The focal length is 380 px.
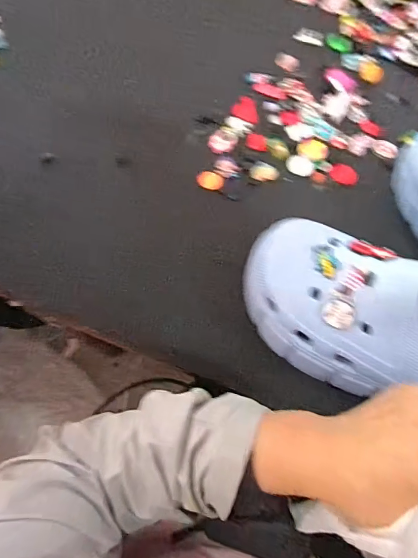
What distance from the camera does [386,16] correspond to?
51.5 cm

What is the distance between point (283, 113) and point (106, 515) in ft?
1.485

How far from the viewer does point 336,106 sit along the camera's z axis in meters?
0.471

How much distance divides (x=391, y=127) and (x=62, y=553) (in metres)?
0.517

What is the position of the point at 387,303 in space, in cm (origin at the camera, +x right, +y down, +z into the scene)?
(13.1, 1.8, 28.3)

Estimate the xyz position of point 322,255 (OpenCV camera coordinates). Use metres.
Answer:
(0.092, -0.019, 0.313)

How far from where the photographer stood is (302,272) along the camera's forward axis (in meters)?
0.317

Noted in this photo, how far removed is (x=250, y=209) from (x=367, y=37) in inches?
11.60

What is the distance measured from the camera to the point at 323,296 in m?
0.307

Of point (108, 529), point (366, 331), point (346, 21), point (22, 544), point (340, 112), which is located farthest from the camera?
point (346, 21)

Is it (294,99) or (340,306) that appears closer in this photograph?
(340,306)

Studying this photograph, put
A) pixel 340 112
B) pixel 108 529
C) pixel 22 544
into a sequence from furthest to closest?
pixel 340 112 > pixel 108 529 > pixel 22 544

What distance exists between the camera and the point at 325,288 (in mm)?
307

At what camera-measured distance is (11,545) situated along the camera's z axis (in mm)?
210

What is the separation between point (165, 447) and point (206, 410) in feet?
0.119

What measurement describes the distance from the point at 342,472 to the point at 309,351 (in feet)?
0.410

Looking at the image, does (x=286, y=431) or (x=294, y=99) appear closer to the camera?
(x=286, y=431)

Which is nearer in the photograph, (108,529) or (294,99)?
(108,529)

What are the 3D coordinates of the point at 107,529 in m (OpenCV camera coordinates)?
(-0.069, 0.170, 0.261)

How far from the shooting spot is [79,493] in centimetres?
25.7

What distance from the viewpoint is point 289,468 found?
0.726ft

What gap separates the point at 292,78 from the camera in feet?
1.626

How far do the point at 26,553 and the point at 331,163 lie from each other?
44.2 cm
